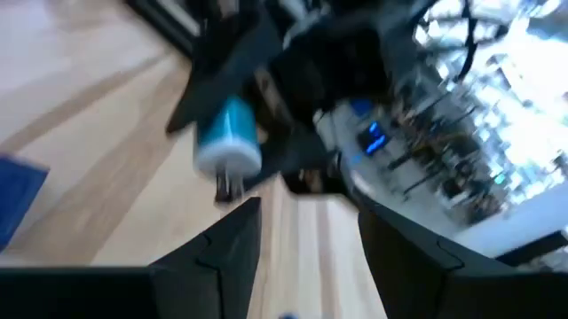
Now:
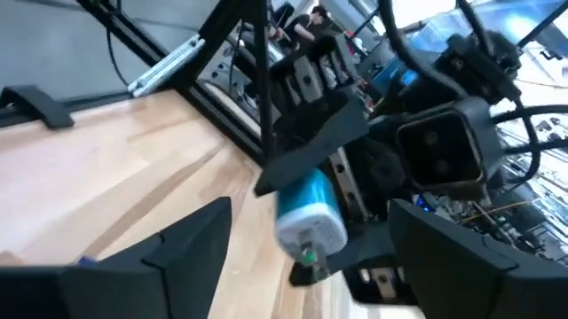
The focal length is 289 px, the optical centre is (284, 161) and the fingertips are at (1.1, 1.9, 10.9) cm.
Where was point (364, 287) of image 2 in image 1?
[299, 184]
